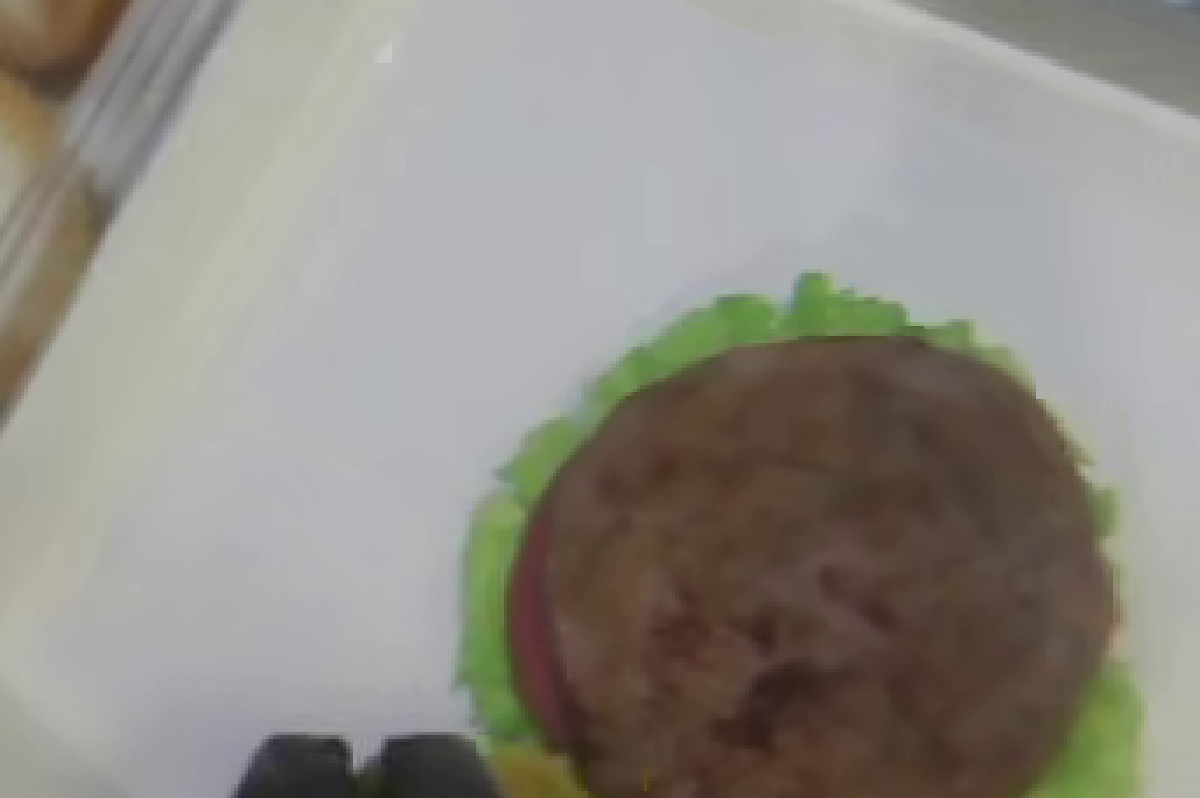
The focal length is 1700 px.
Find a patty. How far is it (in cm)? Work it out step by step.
Pixel: (820, 610)
Edges: (509, 605), (1114, 605)
Size in the image = 1114 − 509 = 605 px
Actual size ≈ 9.9 cm
Depth = focal length × actual size / size in the image = 1700 × 9.9 / 605 = 27.8 cm
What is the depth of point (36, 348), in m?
0.396
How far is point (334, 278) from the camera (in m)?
0.387
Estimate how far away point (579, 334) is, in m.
0.354
